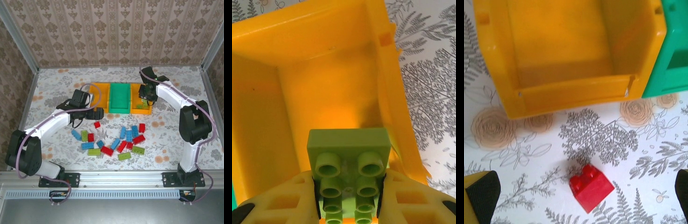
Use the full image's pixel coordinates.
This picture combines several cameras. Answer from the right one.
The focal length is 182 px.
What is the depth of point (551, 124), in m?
0.182
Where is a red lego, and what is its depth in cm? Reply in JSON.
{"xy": [592, 187], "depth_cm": 15.6}
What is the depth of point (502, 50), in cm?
11.8
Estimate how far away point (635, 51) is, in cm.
15.5
